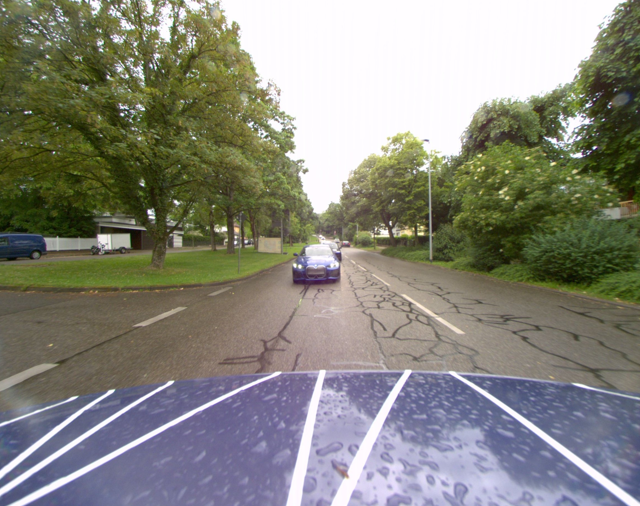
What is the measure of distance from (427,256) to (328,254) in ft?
33.5

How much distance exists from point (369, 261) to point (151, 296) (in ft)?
49.3

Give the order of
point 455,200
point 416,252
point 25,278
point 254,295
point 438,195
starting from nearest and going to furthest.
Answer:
point 254,295 → point 25,278 → point 455,200 → point 416,252 → point 438,195

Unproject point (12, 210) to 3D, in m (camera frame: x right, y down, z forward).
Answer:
(-27.26, -3.78, 22.92)

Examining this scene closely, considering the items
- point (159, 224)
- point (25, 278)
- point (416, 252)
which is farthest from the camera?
point (416, 252)

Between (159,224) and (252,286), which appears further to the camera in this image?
(159,224)

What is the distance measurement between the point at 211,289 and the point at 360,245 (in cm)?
4033

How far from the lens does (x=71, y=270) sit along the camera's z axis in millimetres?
11732

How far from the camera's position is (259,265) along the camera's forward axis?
17.5m

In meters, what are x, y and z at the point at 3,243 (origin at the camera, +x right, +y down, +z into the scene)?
(-20.38, -0.67, 16.73)

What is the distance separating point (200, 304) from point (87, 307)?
268 cm

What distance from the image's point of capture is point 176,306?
7.01 m

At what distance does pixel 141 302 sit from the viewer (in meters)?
7.30

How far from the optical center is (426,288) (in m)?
8.74

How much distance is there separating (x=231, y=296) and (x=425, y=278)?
7.89 metres

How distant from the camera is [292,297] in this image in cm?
777

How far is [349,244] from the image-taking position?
5104cm

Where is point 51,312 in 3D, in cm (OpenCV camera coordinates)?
(-640, 141, 624)

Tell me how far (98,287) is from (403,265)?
50.1 feet

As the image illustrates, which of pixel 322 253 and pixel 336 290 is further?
pixel 322 253

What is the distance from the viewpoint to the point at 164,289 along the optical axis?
28.3 feet

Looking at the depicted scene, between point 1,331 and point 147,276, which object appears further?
point 147,276

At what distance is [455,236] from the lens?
55.9 feet
